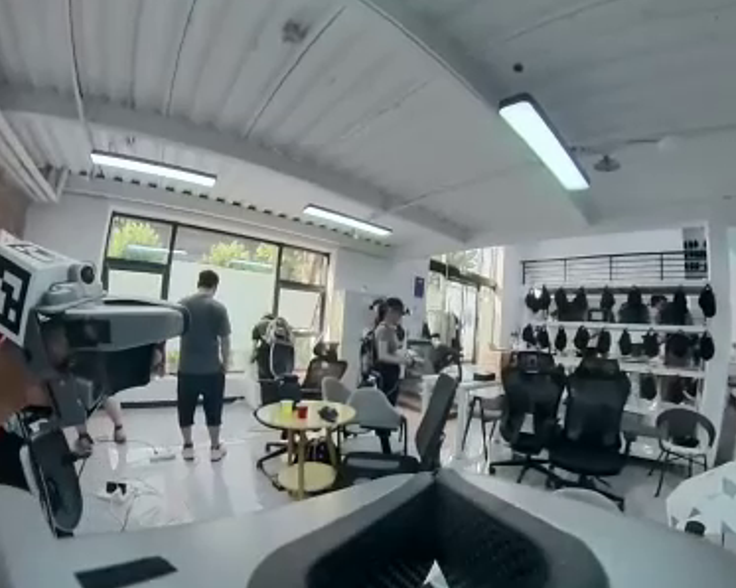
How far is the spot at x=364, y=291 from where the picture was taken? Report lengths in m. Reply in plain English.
It's 5.5 m away.
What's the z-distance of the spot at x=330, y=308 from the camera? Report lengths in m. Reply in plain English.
It's about 5.4 m away.
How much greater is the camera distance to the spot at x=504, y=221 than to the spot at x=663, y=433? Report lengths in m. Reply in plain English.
It's 2.3 m farther away.
